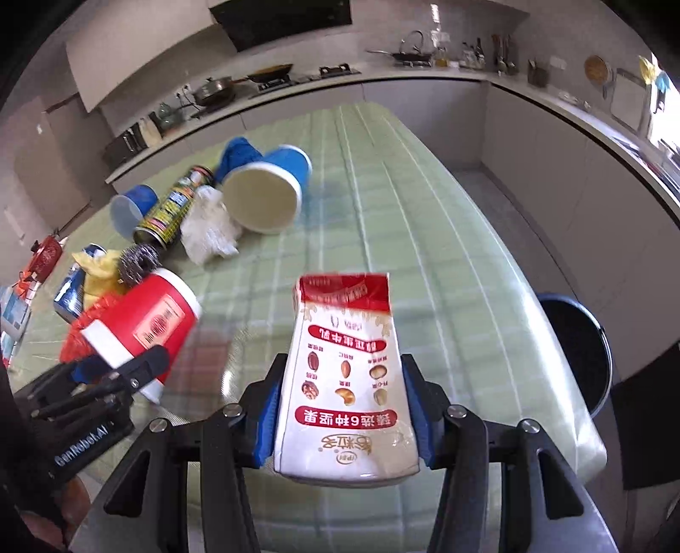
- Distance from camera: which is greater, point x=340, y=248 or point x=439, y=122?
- point x=439, y=122
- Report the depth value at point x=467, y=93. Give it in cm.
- 113.7 cm
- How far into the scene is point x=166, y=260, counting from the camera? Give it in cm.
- 25.0 cm
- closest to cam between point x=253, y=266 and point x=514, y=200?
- point x=253, y=266
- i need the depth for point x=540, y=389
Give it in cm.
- 10.2 cm
